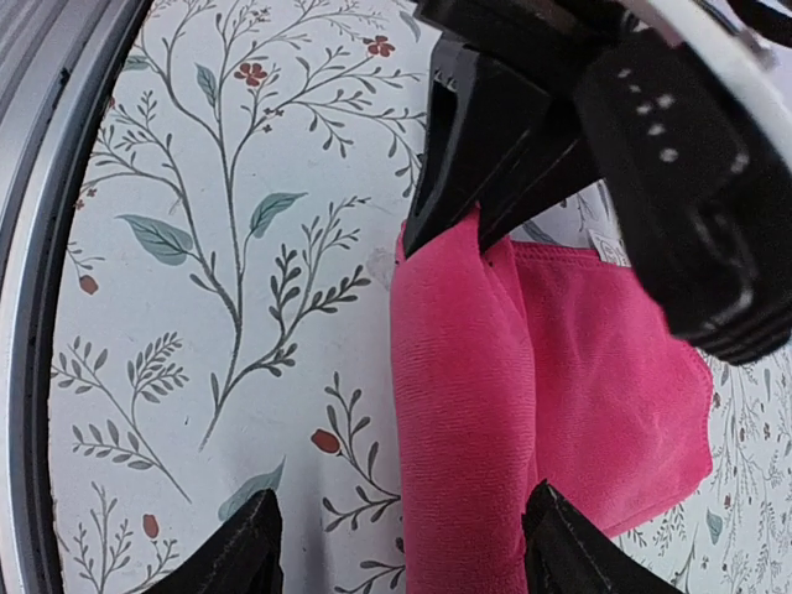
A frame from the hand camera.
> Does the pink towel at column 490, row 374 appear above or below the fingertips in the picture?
above
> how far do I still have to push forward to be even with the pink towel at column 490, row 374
3.3cm
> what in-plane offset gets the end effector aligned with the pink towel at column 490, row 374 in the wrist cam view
2.5cm to the right, then 1.7cm up
